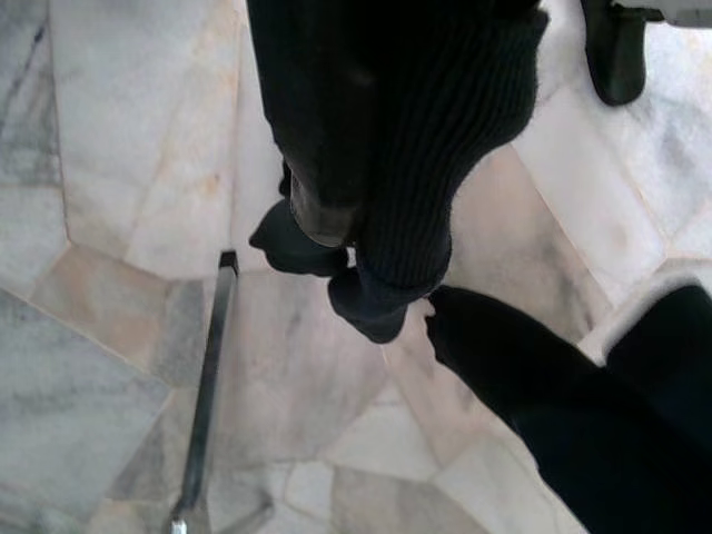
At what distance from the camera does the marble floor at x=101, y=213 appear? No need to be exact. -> It's 626 millimeters away.
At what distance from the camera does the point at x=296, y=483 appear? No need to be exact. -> It's 719 millimeters away.
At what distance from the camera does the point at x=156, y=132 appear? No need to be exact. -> It's 609 millimeters away.
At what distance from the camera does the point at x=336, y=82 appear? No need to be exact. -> It's 81 millimeters away.
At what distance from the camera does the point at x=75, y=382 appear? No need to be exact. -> It's 669 millimeters away.
